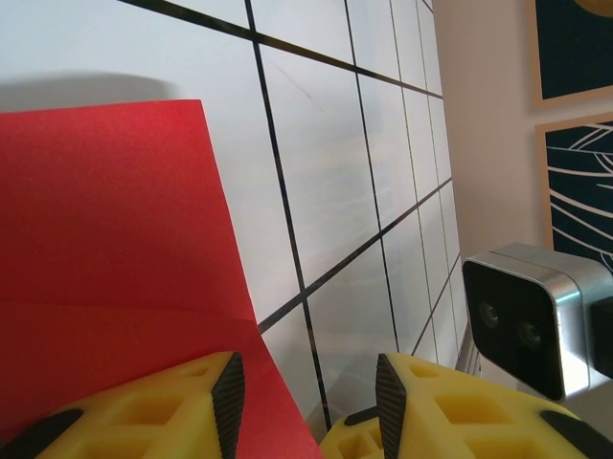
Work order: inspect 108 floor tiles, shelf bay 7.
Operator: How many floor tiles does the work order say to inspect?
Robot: The work order says to inspect 108 floor tiles.
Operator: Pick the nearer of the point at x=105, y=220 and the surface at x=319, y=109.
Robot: The point at x=105, y=220
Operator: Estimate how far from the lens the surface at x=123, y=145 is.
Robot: ~8.1 cm
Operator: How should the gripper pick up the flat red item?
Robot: Grip it lightly by a free edge so it doesn't crease or tear.
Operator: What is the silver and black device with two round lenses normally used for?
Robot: It looks like a camera, which is normally used to capture images of what's in front of it.
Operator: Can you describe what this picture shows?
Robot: A yellow gripper with black fingertips is over a flat red item on a white surface with dark grid lines, with a silver and black two-lens device on the right and framed dark pictures on the wall.
